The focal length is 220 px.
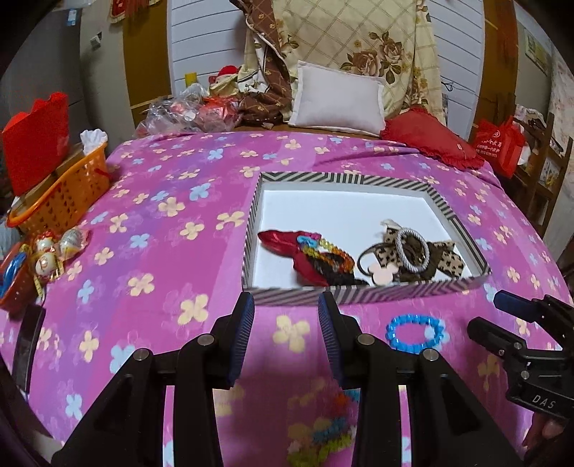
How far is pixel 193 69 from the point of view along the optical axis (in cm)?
82.0

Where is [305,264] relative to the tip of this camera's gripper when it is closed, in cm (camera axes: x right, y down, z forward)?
(1.8, -1.3, 8.0)

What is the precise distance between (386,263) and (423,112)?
2.897 ft

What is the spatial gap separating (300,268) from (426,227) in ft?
0.827

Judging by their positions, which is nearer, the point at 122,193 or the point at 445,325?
the point at 445,325

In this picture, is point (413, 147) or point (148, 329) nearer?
point (148, 329)

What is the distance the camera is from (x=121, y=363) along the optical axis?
0.514 ft

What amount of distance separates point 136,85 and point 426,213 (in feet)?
4.955

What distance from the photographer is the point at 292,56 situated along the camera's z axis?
2.398 feet

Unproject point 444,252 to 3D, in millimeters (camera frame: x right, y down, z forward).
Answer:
(219, 15, 251)

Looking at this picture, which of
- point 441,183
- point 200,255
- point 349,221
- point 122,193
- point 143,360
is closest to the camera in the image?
point 143,360

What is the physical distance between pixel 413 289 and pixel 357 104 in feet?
2.747

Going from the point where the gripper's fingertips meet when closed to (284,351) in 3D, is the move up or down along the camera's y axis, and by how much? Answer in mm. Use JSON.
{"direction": "down", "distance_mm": 68}

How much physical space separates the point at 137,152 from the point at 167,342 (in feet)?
2.007

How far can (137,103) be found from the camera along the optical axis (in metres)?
0.906

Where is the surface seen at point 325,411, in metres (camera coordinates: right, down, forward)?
(0.032, 0.145, 0.144)

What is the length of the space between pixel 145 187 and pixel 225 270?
31.9 centimetres

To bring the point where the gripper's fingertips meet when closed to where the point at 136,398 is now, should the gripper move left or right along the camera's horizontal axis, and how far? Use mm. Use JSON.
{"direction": "left", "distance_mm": 46}

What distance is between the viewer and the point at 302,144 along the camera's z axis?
541 mm

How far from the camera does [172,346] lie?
18.2cm

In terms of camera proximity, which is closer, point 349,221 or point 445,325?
point 445,325

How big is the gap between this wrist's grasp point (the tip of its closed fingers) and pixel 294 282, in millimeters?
112

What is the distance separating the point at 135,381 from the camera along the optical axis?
0.049m

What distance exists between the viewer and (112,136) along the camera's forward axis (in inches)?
41.20

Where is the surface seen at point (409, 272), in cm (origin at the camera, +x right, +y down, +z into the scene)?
(14.1, 3.6, 22.6)

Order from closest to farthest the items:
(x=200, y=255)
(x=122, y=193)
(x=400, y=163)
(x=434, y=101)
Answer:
1. (x=200, y=255)
2. (x=122, y=193)
3. (x=400, y=163)
4. (x=434, y=101)

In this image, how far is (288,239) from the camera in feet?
0.870
